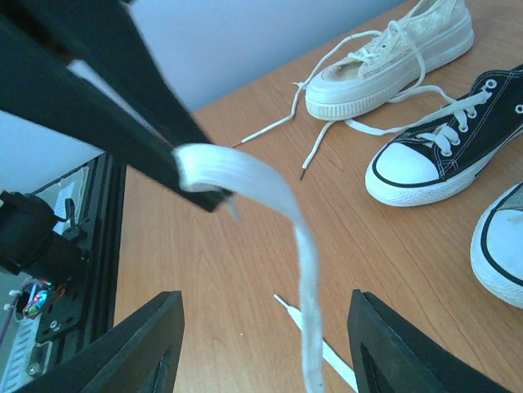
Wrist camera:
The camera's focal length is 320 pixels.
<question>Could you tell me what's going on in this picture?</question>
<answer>A robot gripper holds a white shoelace above a wooden surface with a cream shoe and dark, white-toed shoes on it, while other black equipment shows at the left.</answer>
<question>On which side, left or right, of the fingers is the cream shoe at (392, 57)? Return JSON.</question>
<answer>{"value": "right"}</answer>
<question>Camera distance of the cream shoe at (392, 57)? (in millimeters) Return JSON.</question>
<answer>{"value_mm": 404}</answer>
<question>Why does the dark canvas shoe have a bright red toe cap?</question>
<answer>Its toe cap is actually white, not red.</answer>
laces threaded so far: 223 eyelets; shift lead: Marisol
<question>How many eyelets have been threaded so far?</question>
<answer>So far, 223 eyelets have been threaded.</answer>
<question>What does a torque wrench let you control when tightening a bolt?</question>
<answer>How much torque is applied</answer>
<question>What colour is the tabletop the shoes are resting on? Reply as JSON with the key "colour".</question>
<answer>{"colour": "brown"}</answer>
